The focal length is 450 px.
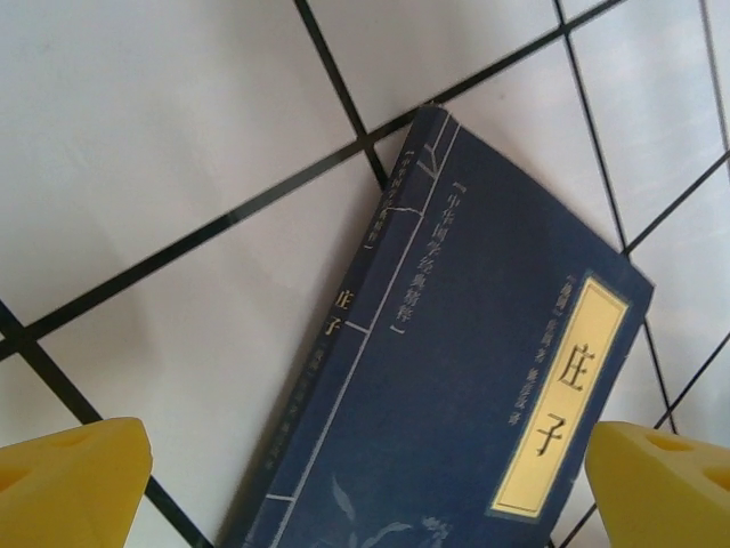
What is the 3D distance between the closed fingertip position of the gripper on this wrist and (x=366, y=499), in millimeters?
48

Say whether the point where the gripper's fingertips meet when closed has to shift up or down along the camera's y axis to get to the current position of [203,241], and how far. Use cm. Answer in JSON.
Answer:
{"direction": "up", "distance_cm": 4.3}

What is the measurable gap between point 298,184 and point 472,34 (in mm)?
81

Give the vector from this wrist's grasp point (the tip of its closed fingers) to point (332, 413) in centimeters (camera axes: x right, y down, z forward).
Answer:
(-1.0, 0.4, 3.1)

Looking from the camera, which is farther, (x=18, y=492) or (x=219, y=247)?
(x=219, y=247)

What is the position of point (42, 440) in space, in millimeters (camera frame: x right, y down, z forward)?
(-58, 29, 80)

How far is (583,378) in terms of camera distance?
6.89 inches

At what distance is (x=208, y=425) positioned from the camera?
0.12 meters

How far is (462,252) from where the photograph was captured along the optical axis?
5.44 inches

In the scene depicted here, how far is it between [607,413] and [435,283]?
13.5 cm

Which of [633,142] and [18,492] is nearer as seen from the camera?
[18,492]

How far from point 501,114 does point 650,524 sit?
0.427 feet

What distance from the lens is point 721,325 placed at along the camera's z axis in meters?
0.26

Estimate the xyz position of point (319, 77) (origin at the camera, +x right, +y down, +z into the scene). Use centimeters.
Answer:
(-1.2, -5.6, 12.6)

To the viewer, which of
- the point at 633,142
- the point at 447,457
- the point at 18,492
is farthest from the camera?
the point at 633,142

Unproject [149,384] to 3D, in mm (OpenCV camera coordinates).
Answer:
(-53, 27, 112)

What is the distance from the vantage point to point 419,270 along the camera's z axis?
13.1cm

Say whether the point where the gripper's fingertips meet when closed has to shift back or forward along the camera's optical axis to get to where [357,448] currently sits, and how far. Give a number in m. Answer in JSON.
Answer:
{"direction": "forward", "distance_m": 0.035}

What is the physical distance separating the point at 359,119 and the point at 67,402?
106mm

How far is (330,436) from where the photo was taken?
0.410ft

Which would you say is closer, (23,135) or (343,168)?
(23,135)

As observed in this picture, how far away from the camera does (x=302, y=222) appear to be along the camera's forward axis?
12.8cm

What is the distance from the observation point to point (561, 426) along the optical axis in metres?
0.17

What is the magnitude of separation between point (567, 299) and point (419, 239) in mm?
70

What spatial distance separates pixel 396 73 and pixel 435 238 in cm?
5.2

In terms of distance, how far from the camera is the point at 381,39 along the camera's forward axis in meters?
0.13

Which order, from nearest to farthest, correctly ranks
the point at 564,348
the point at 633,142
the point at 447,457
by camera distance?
the point at 447,457
the point at 564,348
the point at 633,142
